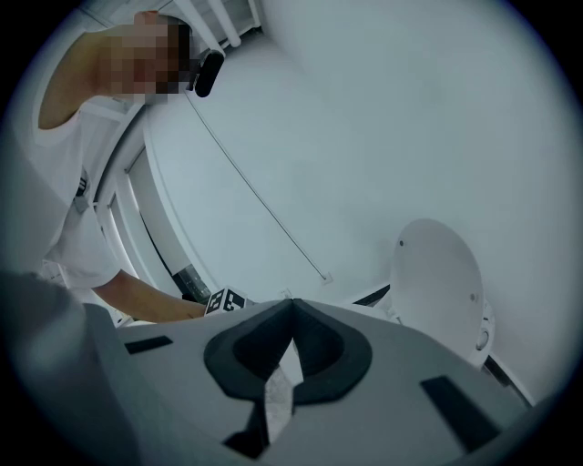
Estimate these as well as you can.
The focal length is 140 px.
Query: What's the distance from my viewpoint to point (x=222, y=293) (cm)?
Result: roughly 26.8 centimetres
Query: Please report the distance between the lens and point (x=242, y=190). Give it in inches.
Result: roughly 35.1 inches
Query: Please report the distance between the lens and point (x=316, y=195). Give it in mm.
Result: roughly 862 millimetres
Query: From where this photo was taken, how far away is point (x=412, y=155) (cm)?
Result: roughly 73.2 centimetres
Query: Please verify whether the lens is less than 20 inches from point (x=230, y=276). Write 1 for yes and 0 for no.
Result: 0
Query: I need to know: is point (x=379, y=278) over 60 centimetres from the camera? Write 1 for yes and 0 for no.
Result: 1
